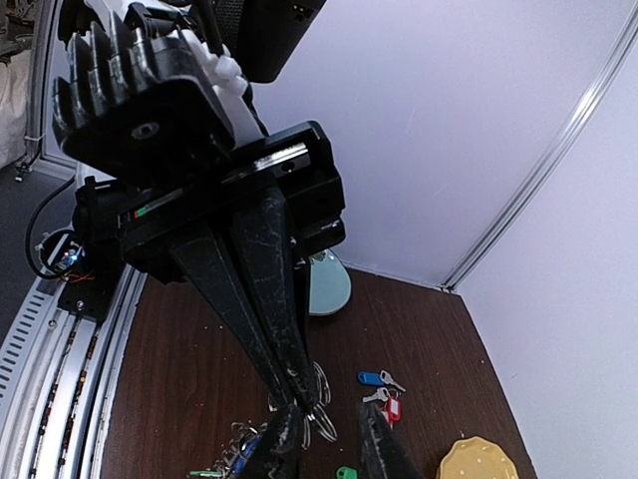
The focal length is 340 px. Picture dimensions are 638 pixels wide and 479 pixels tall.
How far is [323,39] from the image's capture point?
47.5 centimetres

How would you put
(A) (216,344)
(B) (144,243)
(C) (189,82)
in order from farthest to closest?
(A) (216,344) > (B) (144,243) > (C) (189,82)

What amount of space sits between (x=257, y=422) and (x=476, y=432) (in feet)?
1.272

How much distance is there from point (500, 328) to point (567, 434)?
290mm

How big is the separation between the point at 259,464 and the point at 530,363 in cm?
70.5

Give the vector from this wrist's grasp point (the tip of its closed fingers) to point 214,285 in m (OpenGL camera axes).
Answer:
(-0.040, 0.037, -0.024)

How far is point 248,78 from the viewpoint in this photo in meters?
0.173

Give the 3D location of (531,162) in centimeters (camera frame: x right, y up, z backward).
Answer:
(47.6, 17.0, -66.0)

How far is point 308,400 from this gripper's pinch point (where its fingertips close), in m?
0.020

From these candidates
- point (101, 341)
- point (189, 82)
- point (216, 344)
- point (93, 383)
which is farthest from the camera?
point (216, 344)

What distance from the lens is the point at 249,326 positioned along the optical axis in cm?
11.3

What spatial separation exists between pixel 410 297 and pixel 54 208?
712mm

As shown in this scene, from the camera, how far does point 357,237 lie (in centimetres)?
73.6

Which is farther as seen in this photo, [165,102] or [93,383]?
[93,383]

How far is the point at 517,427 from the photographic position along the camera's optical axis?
0.532 m

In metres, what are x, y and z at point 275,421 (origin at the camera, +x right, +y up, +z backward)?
(-0.013, -0.049, -0.080)

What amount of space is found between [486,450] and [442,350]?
0.730 feet

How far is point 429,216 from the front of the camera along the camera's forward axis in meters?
0.724

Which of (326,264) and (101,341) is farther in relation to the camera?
(326,264)

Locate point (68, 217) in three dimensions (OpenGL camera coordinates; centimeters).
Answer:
(-41.7, 3.2, -44.5)

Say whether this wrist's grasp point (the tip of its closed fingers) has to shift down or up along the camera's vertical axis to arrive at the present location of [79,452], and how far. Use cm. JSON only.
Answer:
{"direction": "down", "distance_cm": 17.0}

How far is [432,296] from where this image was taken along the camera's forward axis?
0.747 meters

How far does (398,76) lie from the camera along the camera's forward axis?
0.526 m

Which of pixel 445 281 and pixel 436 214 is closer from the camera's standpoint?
pixel 436 214

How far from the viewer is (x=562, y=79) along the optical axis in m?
0.534

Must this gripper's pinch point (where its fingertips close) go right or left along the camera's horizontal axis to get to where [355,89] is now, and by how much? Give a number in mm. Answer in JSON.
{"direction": "right", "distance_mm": 53}

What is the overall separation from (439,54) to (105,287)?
639mm
